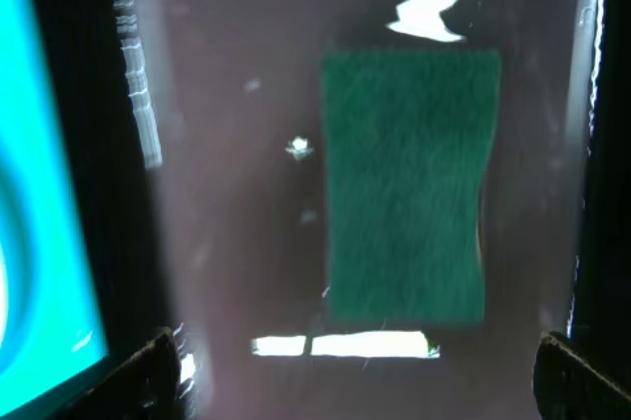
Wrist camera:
Tell me if the green sponge would slide into a 8.9 centimeters opening without touching the sides.
(A) Yes
(B) No
Answer: (A)
Give an estimate of the overall length of the green sponge.
(A) 4.3 centimeters
(B) 37.9 centimeters
(C) 8.9 centimeters
(D) 18.4 centimeters
Answer: (C)
Camera distance of the green sponge?
(A) 20.5 centimeters
(B) 12.7 centimeters
Answer: (B)
